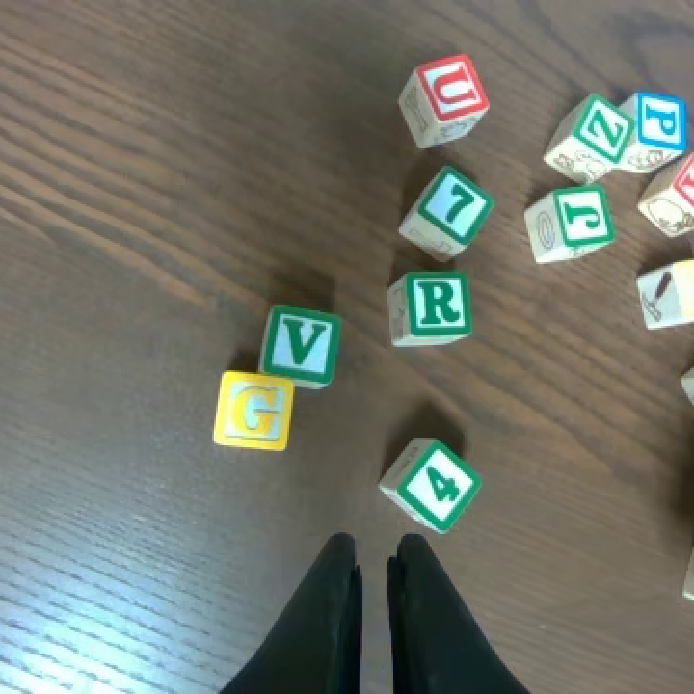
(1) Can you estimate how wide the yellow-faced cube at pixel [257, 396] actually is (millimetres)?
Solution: Approx. 29 millimetres.
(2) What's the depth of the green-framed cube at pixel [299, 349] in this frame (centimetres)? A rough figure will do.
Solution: Approx. 27 centimetres.
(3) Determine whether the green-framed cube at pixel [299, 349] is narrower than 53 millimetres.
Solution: Yes.
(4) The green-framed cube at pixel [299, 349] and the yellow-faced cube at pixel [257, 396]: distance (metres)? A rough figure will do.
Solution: Approx. 0.03 metres.
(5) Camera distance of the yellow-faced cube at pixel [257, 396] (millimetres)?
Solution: Approx. 261 millimetres.
